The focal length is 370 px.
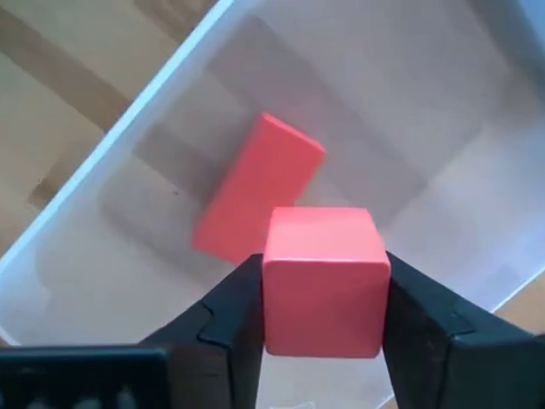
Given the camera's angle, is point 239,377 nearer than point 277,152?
Yes

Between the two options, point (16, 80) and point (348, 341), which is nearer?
point (348, 341)

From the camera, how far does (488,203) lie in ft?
0.616

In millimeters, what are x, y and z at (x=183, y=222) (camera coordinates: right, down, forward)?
(-40, 8, 167)

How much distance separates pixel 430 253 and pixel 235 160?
11.6cm

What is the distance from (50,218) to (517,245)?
0.488 feet

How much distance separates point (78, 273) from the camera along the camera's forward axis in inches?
6.61

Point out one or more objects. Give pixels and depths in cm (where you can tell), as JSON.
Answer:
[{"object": "red cube", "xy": [324, 278], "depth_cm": 8.3}, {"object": "clear bin", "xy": [48, 245]}]

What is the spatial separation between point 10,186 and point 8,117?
0.091 ft

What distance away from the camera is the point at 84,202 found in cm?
15.6

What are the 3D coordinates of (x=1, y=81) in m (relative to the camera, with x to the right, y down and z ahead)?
(-0.098, -0.045, 0.134)

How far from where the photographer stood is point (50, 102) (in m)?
0.139

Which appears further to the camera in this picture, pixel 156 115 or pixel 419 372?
pixel 156 115

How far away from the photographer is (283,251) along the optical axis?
8.6 centimetres

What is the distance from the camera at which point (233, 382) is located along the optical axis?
6.5 cm

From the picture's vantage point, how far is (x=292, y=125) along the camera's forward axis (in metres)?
0.156

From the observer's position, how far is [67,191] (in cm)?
8.6

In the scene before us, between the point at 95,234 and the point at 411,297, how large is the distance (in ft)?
0.451
